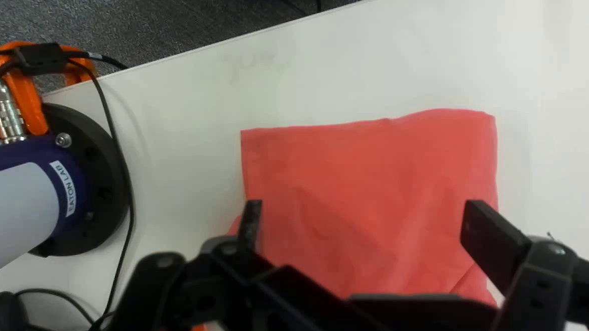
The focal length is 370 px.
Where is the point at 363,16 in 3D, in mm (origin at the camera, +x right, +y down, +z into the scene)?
(62, -135, 332)

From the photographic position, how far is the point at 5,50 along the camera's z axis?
320 mm

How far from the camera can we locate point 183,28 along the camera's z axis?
106.6cm

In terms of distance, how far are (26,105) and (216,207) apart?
19.8cm

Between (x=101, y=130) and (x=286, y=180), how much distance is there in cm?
18.7

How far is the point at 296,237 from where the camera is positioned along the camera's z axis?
347 millimetres

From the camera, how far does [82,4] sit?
104.3cm

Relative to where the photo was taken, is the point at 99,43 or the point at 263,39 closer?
the point at 263,39

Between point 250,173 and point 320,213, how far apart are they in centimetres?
7.7

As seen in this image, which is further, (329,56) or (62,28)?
(62,28)

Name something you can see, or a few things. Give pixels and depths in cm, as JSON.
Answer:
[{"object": "table", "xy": [178, 149], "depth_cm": 36.8}, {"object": "pale column", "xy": [12, 203], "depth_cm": 27.2}, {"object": "label", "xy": [64, 189], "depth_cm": 32.5}, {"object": "coral-red sweatshirt", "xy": [368, 169], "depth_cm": 34.0}]

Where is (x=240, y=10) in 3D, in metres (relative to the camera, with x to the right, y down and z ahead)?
(-0.154, -0.444, 1.052)

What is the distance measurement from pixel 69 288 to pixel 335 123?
0.345 metres

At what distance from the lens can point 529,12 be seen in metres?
0.327

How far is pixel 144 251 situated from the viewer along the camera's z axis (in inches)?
15.60

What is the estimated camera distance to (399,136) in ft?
1.106

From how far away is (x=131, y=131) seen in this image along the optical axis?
36.4 cm

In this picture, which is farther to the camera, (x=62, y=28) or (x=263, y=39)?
(x=62, y=28)
